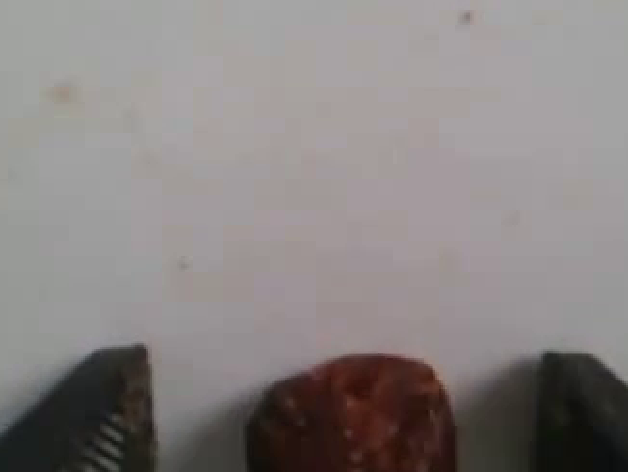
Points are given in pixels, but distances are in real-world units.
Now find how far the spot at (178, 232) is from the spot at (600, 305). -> 5.4 centimetres
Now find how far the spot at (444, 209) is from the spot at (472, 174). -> 0.6 centimetres
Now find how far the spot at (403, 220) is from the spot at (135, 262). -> 3.4 centimetres
